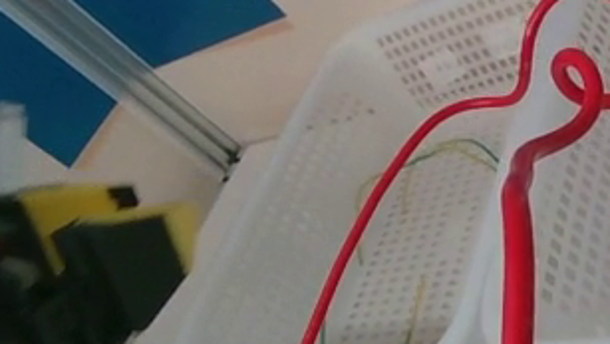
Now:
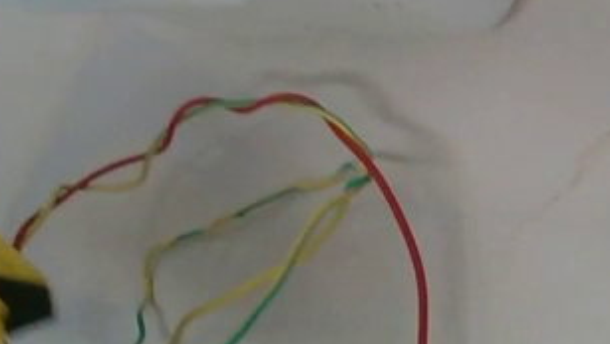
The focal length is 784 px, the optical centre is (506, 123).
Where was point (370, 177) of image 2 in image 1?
out of view
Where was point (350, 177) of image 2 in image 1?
out of view
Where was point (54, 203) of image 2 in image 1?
out of view
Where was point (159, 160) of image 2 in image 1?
out of view
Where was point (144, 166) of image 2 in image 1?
out of view
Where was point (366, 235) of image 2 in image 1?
out of view
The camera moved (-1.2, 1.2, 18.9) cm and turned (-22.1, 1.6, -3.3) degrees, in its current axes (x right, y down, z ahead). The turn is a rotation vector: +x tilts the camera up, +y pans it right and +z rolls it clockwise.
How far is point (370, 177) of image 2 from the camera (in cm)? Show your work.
Same point in image 1: out of view, so can't triangulate
Depth by eye ≈ 32.2 cm
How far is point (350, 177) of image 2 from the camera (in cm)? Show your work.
Same point in image 1: out of view, so can't triangulate
Depth by eye ≈ 32.8 cm
